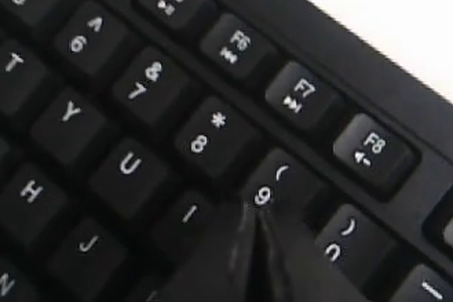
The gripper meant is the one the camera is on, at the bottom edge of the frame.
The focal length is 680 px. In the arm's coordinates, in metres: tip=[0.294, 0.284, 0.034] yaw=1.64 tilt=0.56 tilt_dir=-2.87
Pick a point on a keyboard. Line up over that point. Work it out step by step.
Keyboard: at (53, 69)
Going straight down, the gripper lands at: (266, 277)
Offset right in the picture ≈ -0.052 m
Offset up in the picture ≈ 0.047 m
Picture right, in the arm's axes = (cos(yaw), sin(yaw)) = (cos(1.64), sin(1.64)) = (-0.069, 0.998)
Picture up, in the arm's axes = (-sin(yaw), cos(yaw)) = (-0.998, -0.069)
Move = offset right * picture right + offset up * picture up = -0.052 * (-0.069, 0.998) + 0.047 * (-0.998, -0.069) = (-0.043, -0.055) m
Target = tip + move = (0.294, 0.284) + (-0.043, -0.055) = (0.251, 0.229) m
Distance to move = sqrt((-0.043)^2 + (-0.055)^2) = 0.070 m
Lined up to begin with (within 0.02 m)? 0.070 >= 0.02, so no
